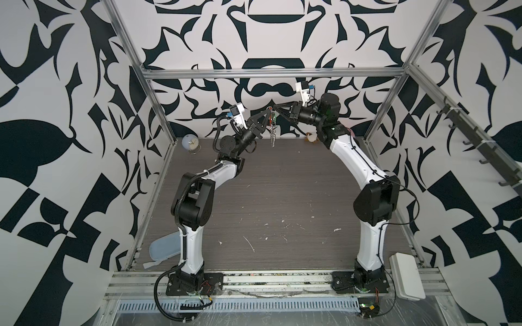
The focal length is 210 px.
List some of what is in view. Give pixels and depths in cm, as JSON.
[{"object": "aluminium frame", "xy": [394, 70], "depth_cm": 96.8}]
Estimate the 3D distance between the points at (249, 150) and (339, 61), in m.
0.59
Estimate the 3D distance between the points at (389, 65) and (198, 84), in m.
0.91
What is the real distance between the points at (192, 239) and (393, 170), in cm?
101.2
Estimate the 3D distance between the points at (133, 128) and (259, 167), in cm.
61.8
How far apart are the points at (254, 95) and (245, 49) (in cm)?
23.1
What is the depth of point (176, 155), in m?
1.21
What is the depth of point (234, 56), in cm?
91.7
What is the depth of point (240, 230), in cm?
89.4
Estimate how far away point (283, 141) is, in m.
1.28
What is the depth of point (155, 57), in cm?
91.7
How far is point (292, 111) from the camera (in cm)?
72.7
